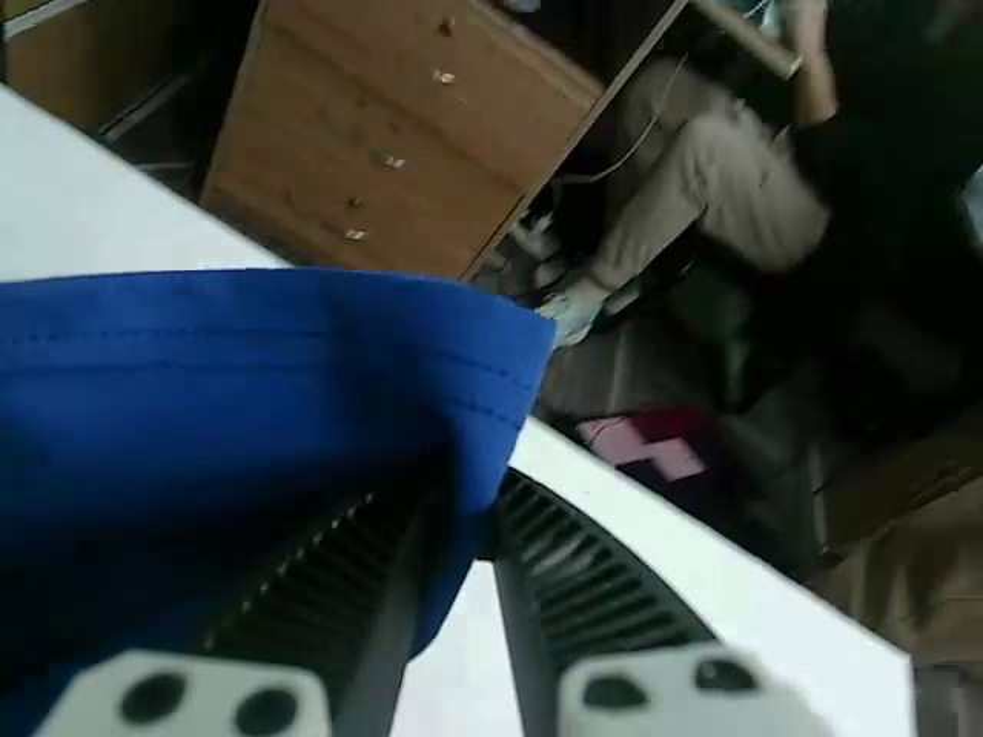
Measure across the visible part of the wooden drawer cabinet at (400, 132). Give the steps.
Actual size ≈ 60.8 cm
Edges: (237, 81), (547, 179)
Size in pixels = √((547 - 237)² + (179 - 81)²) = 325 px
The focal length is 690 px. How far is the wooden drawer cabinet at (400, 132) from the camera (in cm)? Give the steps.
Distance from the camera = focal length × actual size / size in pixels = 690 × 60.8 / 325 = 129.1 cm
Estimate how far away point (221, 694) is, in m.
0.072
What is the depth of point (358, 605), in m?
0.093
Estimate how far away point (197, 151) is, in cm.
157.8
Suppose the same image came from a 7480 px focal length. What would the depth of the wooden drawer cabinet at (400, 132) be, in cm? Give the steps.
Distance from the camera = focal length × actual size / size in pixels = 7480 × 60.8 / 325 = 1399.3 cm
